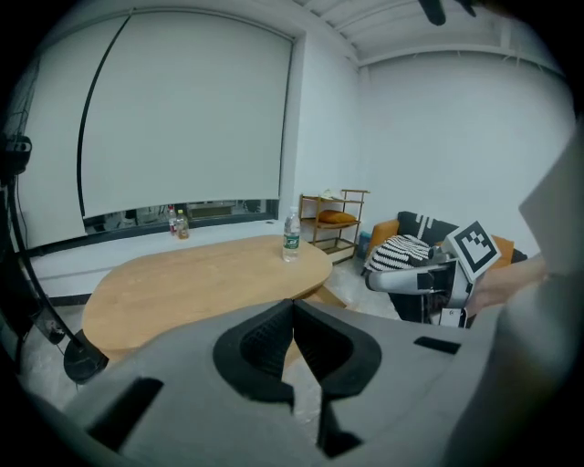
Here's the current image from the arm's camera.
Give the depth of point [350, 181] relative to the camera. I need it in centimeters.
167.5 centimeters.
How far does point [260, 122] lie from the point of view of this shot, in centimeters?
101.6 centimeters.
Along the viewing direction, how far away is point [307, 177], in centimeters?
125.1 centimeters.
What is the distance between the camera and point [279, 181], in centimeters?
133.5 centimeters.
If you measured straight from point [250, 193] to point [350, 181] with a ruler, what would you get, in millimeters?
1282 millimeters.
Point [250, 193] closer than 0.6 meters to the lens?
Nope.
